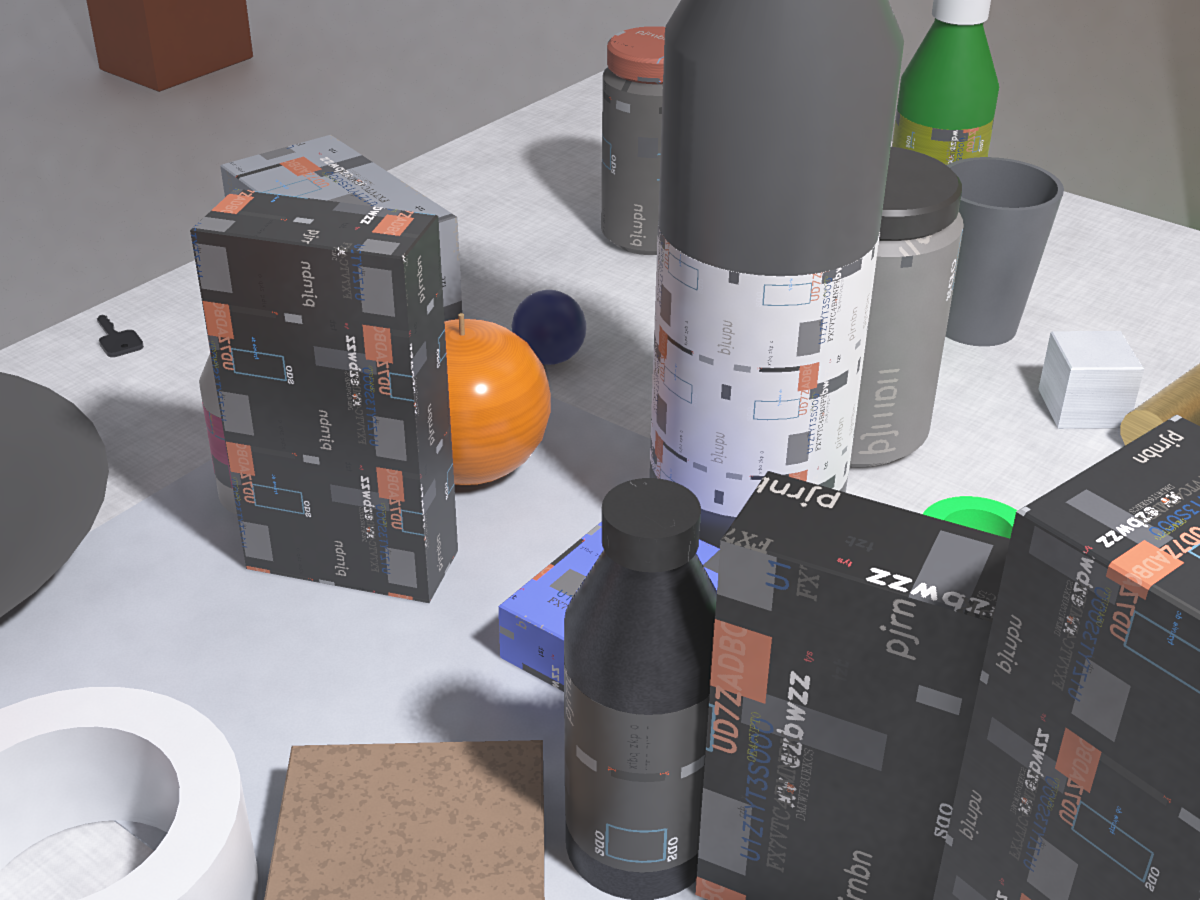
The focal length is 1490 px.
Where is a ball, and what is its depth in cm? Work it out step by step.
Position in the image: (550, 325)
Edge pixels: (526, 297), (576, 351)
Apparent size = sqrt((576 - 526)^2 + (351 - 297)^2) = 74 px
Physical size ≈ 3.9 cm
Depth = focal length * physical size / apparent size = 1490 * 3.9 / 74 = 78.5 cm
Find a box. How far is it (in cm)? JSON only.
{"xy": [839, 694], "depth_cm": 43.7}
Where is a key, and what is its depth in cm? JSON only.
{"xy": [118, 339], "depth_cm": 81.4}
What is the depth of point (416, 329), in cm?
57.0
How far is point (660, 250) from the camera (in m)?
0.593
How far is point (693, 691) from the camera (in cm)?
46.3
